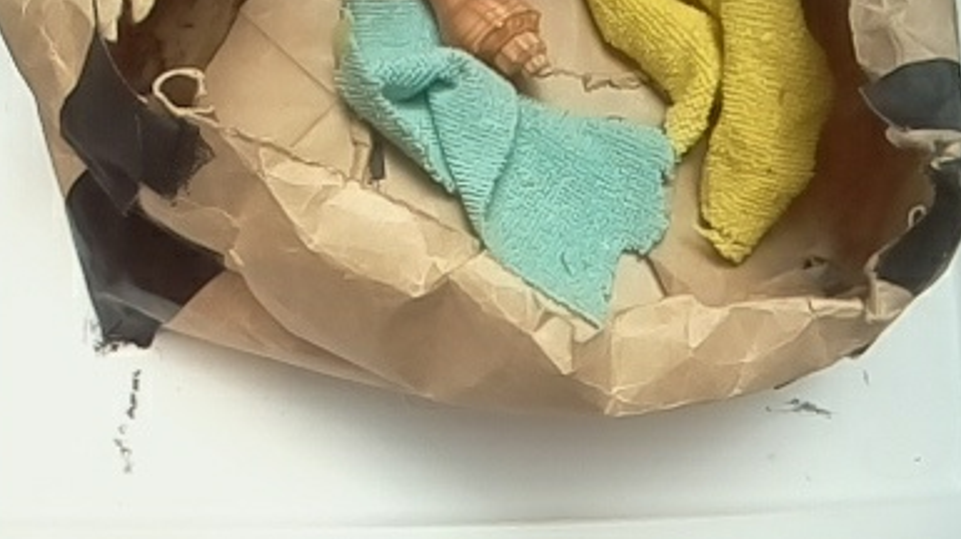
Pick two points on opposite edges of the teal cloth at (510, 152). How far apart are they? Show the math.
True size ≈ 13.5 cm
Endpoints: (341, 39), (652, 246)
Size in the image = √((652 − 341)² + (246 − 39)²) = 374 px
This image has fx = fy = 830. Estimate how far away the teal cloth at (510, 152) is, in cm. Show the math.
Depth = focal length × true size ÷ size in the image = 830 × 13.5 ÷ 374 = 30.0 cm
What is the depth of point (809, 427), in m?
0.298
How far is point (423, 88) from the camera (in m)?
0.301
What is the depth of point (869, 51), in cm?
20.6
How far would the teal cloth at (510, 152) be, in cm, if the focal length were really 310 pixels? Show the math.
Depth = focal length × true size ÷ size in the image = 310 × 13.5 ÷ 374 = 11.2 cm
